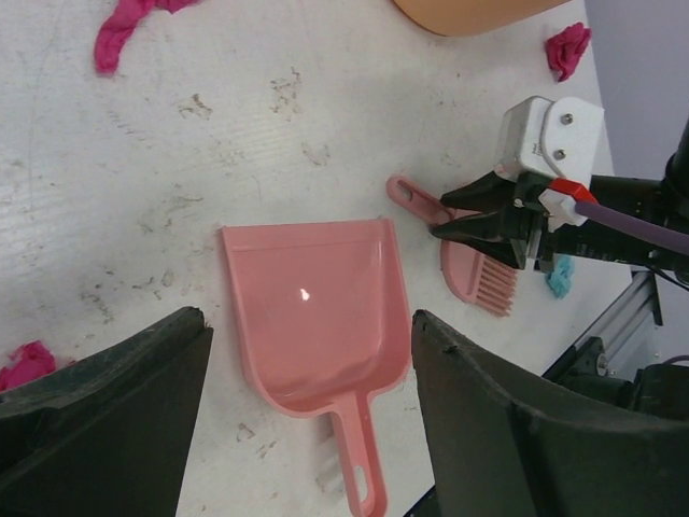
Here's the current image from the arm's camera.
Give me the direct distance from the surface at (x=322, y=450) to the magenta scrap at (x=25, y=365).
Answer: around 204 millimetres
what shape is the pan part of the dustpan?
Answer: Roughly square, with rounded corners at the handle end.
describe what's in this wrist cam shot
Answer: A pink dustpan lies on a scuffed white table between two dark gripper fingers, while another robot gripper at the right holds a small pink brush and a few crumpled magenta and teal scraps lie around.
In terms of distance to the camera, which is greater: the magenta scrap at (x=25, y=365) or the dustpan at (x=321, y=312)?
Answer: the dustpan
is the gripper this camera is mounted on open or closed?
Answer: It's open.
